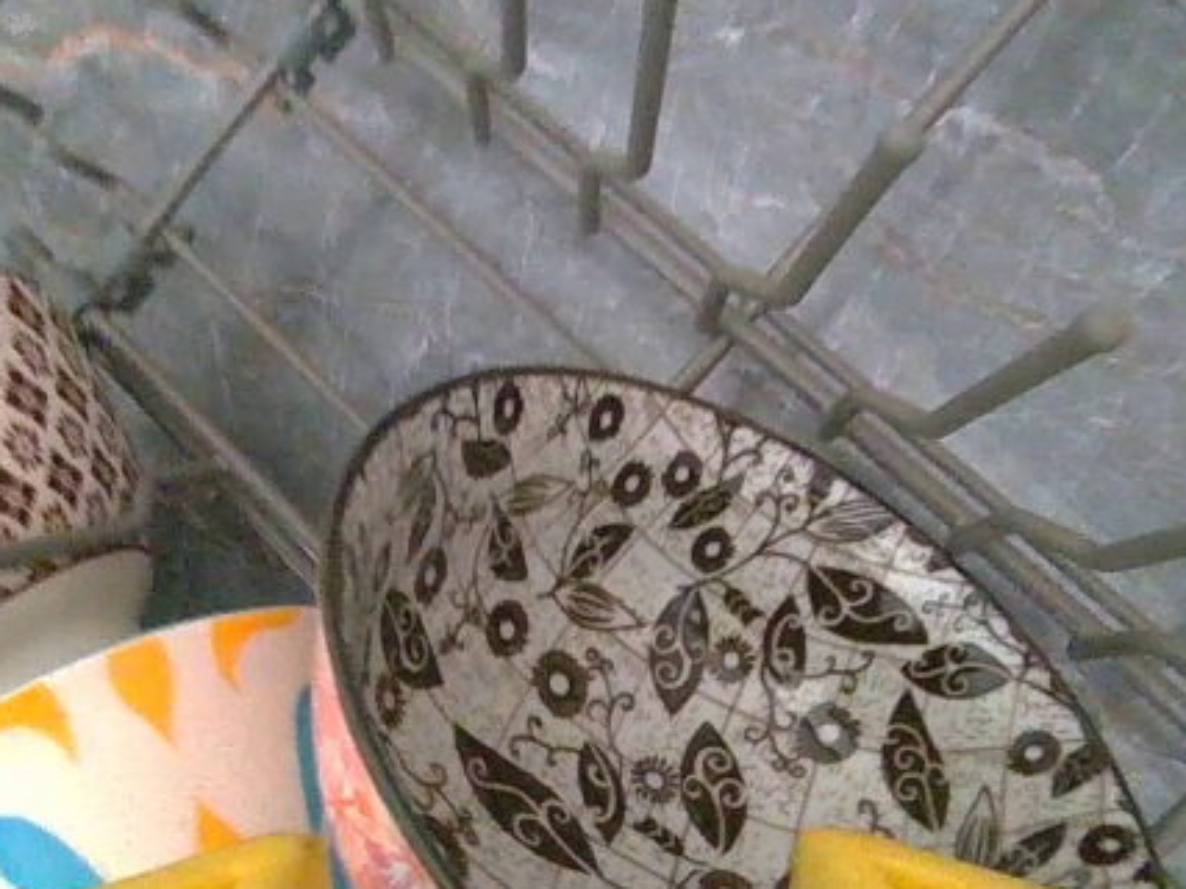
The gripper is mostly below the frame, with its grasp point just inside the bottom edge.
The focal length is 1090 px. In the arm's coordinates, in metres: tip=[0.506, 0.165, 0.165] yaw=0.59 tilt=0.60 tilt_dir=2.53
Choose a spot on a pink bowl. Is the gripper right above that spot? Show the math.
Pink bowl: at (737, 732)
Going straight down, the gripper lands at: (691, 736)
Error right in the picture ~ 0.007 m
Error up in the picture ~ 0.000 m
Picture right, in the arm's axes = (cos(yaw), sin(yaw)) = (cos(0.59), sin(0.59)) = (0.831, 0.556)
Picture up, in the arm's axes = (-sin(yaw), cos(yaw)) = (-0.556, 0.831)
Move = error right * picture right + error up * picture up = 0.007 * (0.831, 0.556) + 0.000 * (-0.556, 0.831) = (0.006, 0.004) m
New position = tip + move = (0.506, 0.165) + (0.006, 0.004) = (0.512, 0.169) m
Length of the move = sqrt(0.006**2 + 0.004**2) = 0.007 m
Lined up (within 0.02 m)? 0.007 < 0.02, so yes
